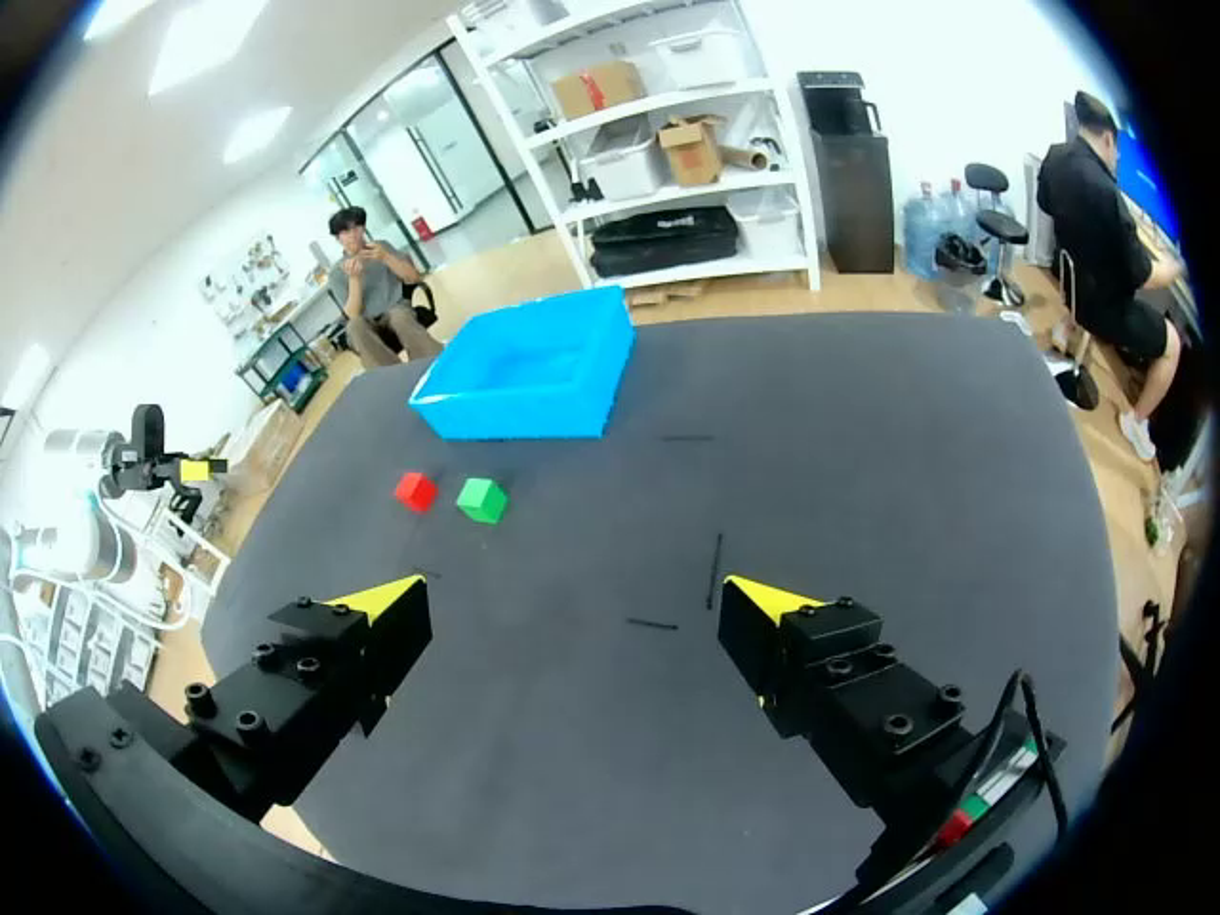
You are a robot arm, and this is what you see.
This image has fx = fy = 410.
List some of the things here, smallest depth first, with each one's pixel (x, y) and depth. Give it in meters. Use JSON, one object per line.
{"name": "green cube", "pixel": [483, 500], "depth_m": 0.351}
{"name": "red cube", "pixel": [414, 490], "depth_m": 0.403}
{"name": "blue plastic bin", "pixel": [553, 366], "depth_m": 0.493}
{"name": "cardboard box", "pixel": [691, 147], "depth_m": 1.181}
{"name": "white storage shelf", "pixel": [734, 178], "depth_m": 1.265}
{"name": "clear plastic container", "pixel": [624, 157], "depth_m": 1.286}
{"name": "clear plastic container", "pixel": [767, 220], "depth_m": 1.379}
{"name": "white storage shelf", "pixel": [740, 264], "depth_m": 1.587}

